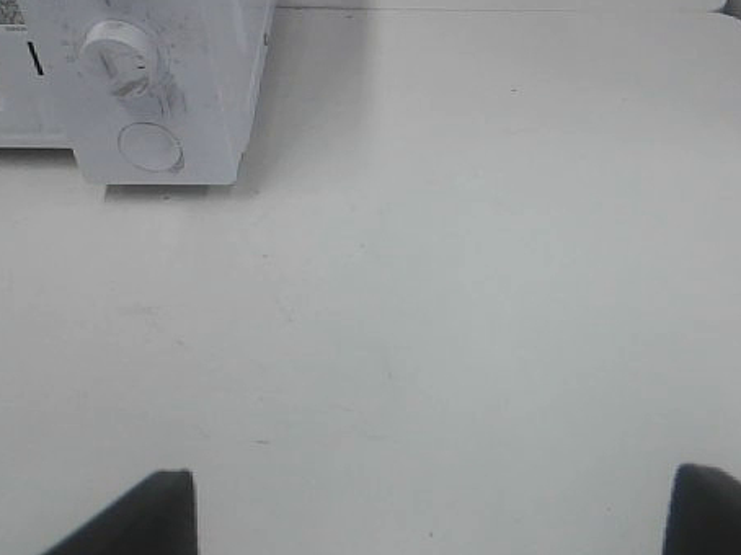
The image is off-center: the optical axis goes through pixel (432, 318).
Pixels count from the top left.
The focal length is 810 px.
Find x, y, z, in cm, such that the smaller round button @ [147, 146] is at the fingertip point plus (x, y, z) along the camera axes x right, y down, z forward. -> -16.8, -13.1, 36.3
Could you estimate how far the large knob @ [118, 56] is from the gripper's fingertips in each direction? Please give signed x, y, z in cm, where the axes are x right, y down, z forward. -> -16.1, -16.4, 30.1
